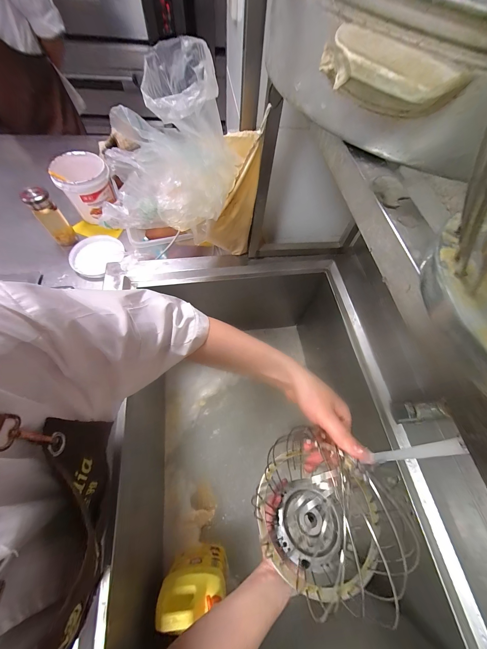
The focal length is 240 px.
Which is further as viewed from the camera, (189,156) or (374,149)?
(189,156)

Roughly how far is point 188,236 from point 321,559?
0.80 metres

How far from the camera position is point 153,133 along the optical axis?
0.41 meters

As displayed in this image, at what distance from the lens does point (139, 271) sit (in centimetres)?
67.7

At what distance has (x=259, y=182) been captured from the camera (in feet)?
1.67

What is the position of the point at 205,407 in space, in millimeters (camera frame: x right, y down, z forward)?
(-137, 300, 855)

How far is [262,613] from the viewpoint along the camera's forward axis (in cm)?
34.1

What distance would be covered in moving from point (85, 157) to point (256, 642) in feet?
4.51

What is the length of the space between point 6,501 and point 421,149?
1.320 feet

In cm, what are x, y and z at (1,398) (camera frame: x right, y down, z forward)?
(-18.9, 5.7, 18.4)

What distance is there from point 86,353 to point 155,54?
1.890 feet

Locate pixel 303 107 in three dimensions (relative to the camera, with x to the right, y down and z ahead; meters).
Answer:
(0.049, -0.178, 0.194)

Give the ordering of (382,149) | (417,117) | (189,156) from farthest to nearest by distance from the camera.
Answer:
(189,156)
(382,149)
(417,117)

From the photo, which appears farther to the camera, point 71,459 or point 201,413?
point 201,413

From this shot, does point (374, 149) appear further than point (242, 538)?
No

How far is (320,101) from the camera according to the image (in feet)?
0.59

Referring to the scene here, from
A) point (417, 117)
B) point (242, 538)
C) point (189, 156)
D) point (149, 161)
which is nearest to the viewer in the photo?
point (417, 117)

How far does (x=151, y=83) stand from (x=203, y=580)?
1022 mm

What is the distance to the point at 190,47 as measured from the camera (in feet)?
1.30

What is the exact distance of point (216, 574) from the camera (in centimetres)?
55.5

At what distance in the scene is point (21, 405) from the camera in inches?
7.76

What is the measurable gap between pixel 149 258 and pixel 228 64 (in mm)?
605

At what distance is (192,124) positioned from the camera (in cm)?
39.1
